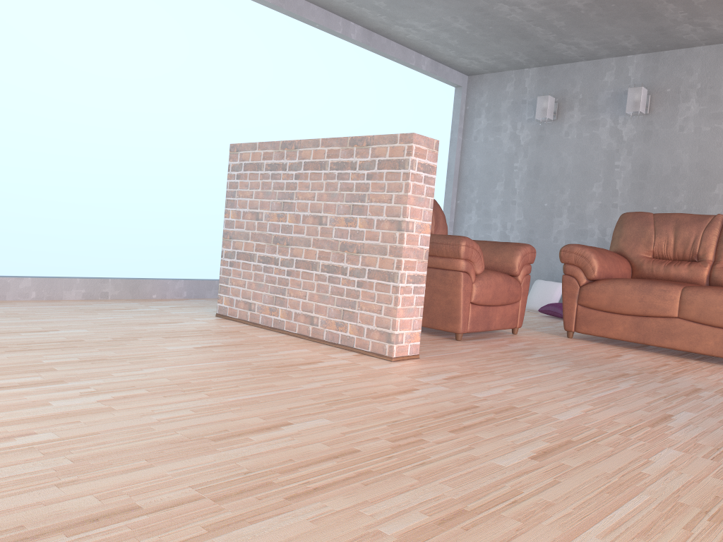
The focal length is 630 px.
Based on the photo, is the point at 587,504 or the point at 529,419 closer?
the point at 587,504

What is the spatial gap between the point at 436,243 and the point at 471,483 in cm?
234

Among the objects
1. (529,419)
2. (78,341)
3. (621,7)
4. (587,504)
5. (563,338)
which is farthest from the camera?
(621,7)

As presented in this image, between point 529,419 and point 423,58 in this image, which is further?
point 423,58

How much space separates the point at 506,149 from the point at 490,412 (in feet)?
16.2

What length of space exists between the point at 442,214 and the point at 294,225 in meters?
1.56

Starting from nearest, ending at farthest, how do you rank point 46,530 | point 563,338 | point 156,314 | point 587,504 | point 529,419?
point 46,530
point 587,504
point 529,419
point 156,314
point 563,338

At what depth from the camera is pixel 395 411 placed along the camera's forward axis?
205cm

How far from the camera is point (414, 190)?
2.90m

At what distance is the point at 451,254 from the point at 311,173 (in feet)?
3.16

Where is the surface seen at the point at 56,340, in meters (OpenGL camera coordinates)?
(-1.31, -0.30, -2.70)

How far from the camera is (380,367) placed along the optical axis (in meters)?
2.75

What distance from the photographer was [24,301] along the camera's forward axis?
3.74 m

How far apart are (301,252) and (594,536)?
232cm

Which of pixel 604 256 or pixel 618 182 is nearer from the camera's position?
pixel 604 256

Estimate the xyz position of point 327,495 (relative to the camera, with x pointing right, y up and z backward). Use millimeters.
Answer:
(-73, -480, -1341)

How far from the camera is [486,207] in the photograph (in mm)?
6776

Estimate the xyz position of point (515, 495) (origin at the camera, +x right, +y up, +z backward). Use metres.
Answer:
(0.35, -0.51, -1.43)

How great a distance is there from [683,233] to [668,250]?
0.52ft

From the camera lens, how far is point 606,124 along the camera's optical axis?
19.4 ft

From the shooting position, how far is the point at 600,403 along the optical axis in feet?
8.00

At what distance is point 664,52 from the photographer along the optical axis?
5.59m

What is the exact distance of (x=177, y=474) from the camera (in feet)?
4.52
